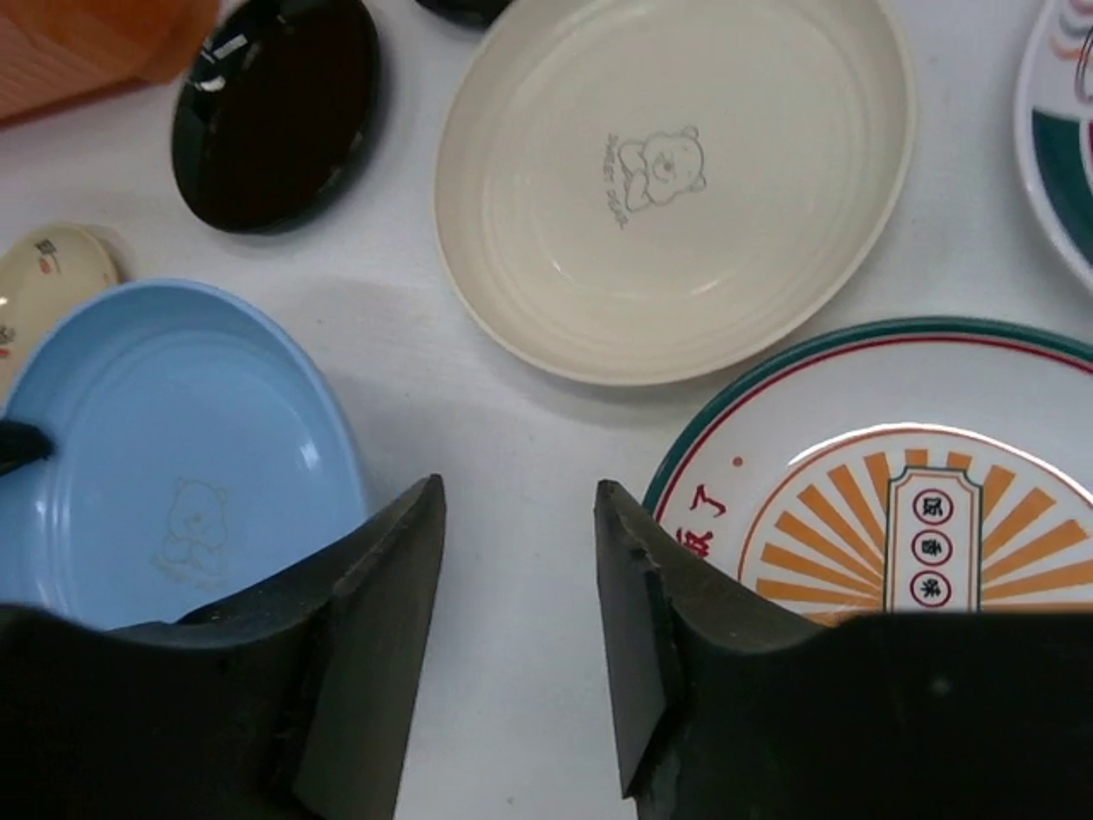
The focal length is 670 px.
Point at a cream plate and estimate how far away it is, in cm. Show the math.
Pixel: (666, 171)
Edge pixels: (436, 192), (897, 192)
Size in the image = 897 − 436 = 461 px
True size ≈ 19.3 cm
Depth = focal length × true size / size in the image = 670 × 19.3 / 461 = 28.0 cm
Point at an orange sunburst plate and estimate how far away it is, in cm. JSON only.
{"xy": [905, 496], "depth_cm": 23.6}
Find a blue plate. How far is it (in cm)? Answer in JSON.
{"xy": [154, 462], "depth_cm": 26.9}
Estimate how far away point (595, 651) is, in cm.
27.6
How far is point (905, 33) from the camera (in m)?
0.260
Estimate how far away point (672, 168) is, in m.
0.290
